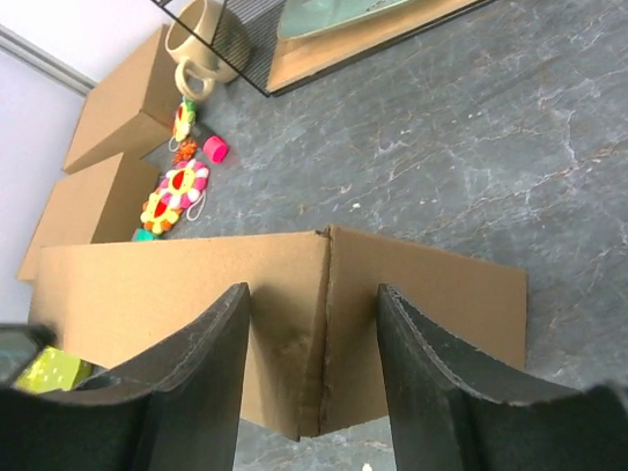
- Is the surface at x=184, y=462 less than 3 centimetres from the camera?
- Nope.
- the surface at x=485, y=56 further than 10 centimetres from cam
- Yep.
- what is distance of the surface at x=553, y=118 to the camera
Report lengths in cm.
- 30.3 centimetres.
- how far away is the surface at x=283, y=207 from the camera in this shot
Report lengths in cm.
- 45.6 centimetres.
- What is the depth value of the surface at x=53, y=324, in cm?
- 26.6 centimetres.
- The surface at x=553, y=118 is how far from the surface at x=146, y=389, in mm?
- 318 millimetres.
